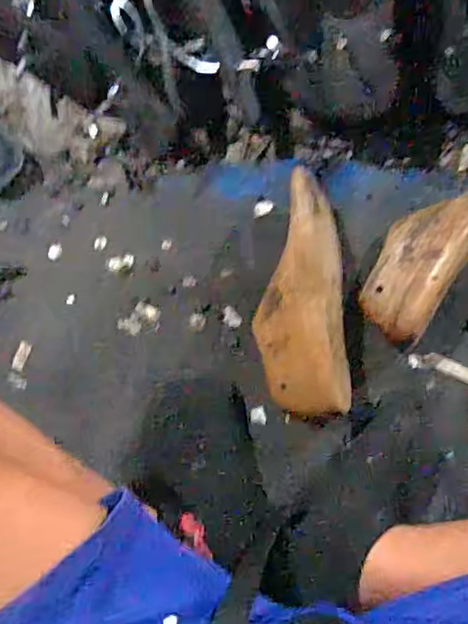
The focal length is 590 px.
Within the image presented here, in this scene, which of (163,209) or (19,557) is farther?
(163,209)

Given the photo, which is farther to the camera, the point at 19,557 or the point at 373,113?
the point at 373,113

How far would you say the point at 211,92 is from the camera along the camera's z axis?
0.599m

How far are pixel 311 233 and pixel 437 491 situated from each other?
0.913 feet

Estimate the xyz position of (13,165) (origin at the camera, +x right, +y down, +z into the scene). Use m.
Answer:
(-0.219, -0.147, 0.619)

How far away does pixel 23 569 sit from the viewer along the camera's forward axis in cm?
38.9

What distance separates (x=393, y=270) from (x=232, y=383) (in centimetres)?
19.6

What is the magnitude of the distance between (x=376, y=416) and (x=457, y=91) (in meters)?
0.345

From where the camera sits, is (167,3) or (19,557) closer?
(19,557)

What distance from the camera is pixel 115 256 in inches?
23.56

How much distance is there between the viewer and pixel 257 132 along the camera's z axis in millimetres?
610

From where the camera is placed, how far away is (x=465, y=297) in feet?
1.913

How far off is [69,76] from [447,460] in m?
0.543

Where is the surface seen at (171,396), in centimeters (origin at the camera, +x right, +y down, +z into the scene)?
(-6.1, 8.4, 59.3)

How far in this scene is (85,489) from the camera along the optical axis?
1.348 feet

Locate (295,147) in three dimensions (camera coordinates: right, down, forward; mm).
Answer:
(65, -172, 616)

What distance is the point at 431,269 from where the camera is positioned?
54.0cm

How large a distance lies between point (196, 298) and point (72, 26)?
11.58 inches

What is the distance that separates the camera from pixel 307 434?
1.884 ft

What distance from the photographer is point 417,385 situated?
0.579 metres

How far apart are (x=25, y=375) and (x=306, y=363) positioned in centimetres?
27.2
